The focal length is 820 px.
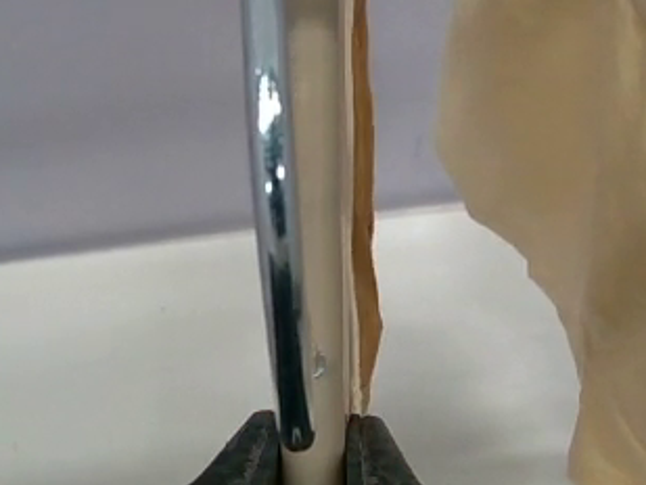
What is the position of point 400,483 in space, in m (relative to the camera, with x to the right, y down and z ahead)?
(0.010, 0.031, 0.102)

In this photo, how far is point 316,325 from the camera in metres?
0.13

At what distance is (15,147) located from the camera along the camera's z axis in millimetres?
487

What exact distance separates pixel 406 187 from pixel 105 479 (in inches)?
10.81

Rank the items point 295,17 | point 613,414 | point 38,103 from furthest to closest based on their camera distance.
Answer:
point 38,103 > point 613,414 > point 295,17

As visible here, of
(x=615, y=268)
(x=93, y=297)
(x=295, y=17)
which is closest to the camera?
(x=295, y=17)

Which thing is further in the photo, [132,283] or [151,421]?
[132,283]

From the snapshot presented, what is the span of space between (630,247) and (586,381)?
86mm

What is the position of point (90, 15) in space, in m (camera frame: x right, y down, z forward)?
(-0.112, -0.109, 0.415)

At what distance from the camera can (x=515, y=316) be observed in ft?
1.76

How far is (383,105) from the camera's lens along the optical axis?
498 mm

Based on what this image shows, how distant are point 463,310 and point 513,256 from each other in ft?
0.18

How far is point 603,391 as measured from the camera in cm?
34.4

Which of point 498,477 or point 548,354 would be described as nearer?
point 498,477

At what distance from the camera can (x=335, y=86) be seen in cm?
13.8

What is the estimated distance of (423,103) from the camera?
1.638ft

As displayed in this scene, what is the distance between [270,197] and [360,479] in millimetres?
46

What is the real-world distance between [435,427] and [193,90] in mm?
246

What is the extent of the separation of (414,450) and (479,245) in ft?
0.50

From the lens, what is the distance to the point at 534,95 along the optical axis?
1.086 ft

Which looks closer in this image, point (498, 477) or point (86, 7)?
point (86, 7)

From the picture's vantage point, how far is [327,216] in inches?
5.16

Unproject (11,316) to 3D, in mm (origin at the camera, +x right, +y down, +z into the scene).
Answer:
(-208, 50, 550)
